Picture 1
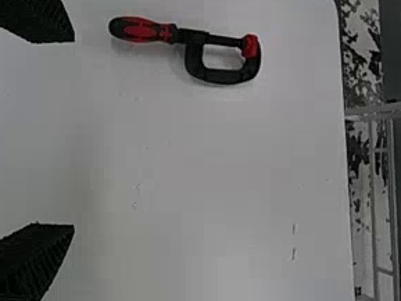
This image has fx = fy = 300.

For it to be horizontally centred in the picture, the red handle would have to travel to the right.
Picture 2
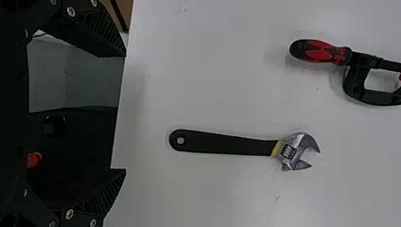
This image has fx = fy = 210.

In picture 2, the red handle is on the right.
